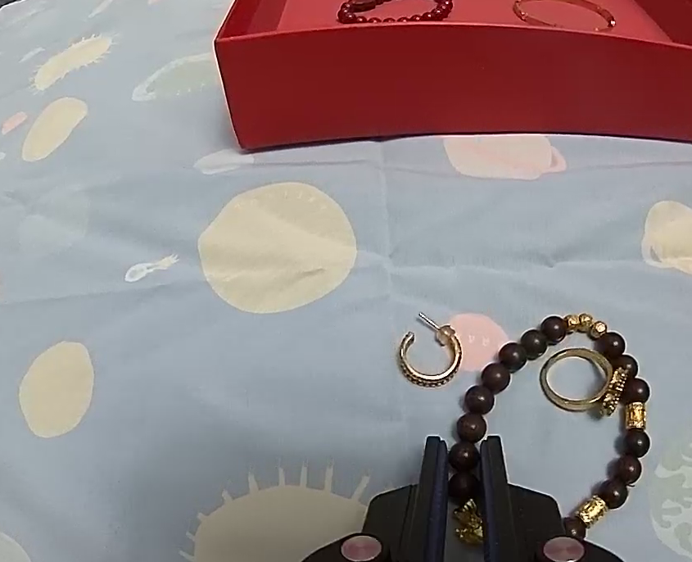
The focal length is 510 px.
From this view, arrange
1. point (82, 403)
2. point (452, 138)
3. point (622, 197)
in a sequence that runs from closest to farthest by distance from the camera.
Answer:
point (82, 403), point (622, 197), point (452, 138)

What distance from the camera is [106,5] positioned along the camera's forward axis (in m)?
0.332

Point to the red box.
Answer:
(503, 92)

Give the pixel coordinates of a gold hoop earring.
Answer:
(431, 355)

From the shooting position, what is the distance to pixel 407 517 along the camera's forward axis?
0.086 metres

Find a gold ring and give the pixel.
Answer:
(576,381)

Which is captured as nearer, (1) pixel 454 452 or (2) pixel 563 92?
(1) pixel 454 452

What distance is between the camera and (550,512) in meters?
0.081

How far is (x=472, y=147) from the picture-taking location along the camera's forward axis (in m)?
0.184

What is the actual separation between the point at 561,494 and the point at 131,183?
189 mm

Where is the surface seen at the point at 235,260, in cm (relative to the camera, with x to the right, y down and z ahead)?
(-3.7, -0.7, 16.3)

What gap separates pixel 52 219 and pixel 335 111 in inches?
5.02

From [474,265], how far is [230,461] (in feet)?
0.304

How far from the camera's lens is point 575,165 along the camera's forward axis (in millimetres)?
175

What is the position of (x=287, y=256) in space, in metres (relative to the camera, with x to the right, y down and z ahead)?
(-0.019, -0.008, 0.162)

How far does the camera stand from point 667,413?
0.118m

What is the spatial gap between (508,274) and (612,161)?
0.075 meters

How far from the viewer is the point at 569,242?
0.508ft

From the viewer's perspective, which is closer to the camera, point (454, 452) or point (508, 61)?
point (454, 452)

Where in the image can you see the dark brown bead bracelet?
[548,420]

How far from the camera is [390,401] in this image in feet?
0.430
